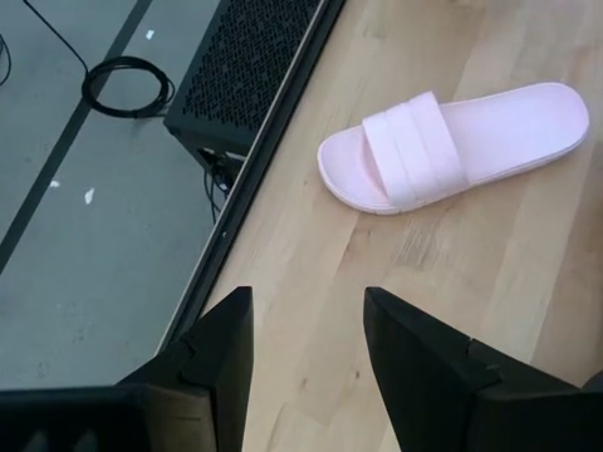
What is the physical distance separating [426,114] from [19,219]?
1610 mm

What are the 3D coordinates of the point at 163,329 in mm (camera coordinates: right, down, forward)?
(-442, 332, 1269)

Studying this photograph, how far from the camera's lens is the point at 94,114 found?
1535mm

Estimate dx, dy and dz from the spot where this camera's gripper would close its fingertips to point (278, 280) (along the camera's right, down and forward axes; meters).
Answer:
(-0.027, 0.036, 0.308)

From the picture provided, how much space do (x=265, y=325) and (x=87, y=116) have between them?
1.49m

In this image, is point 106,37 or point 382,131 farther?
point 106,37

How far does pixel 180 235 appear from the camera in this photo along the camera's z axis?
1.35 meters

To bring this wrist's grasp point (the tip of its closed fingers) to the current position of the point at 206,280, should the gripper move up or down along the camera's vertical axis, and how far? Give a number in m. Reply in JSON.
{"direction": "down", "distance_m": 0.037}

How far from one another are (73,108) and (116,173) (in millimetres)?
374

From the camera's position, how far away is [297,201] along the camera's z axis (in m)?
0.44

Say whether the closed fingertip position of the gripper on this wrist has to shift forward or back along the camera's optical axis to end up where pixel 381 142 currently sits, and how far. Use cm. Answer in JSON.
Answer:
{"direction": "forward", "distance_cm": 28.2}

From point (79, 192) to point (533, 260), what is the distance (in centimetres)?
149.6

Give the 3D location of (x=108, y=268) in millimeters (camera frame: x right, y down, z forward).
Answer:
(-668, 145, 1356)

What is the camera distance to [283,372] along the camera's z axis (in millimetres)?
393

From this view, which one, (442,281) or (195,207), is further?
(195,207)

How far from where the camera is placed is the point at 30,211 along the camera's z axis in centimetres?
146.3

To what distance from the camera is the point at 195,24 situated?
5.172ft

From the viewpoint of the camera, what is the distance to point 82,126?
152.9cm

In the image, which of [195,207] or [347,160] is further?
[195,207]

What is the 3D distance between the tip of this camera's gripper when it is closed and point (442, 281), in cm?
31.7

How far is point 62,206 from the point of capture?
1449 mm

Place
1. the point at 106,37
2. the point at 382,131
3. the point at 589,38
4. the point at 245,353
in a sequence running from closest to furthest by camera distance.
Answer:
1. the point at 245,353
2. the point at 382,131
3. the point at 589,38
4. the point at 106,37

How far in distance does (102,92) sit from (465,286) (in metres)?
1.59

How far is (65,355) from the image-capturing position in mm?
1293

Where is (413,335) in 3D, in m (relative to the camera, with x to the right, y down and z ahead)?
(0.021, 0.021, 0.078)

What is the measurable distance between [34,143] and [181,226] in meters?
0.76

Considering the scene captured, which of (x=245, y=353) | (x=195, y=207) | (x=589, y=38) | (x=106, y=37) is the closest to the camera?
(x=245, y=353)
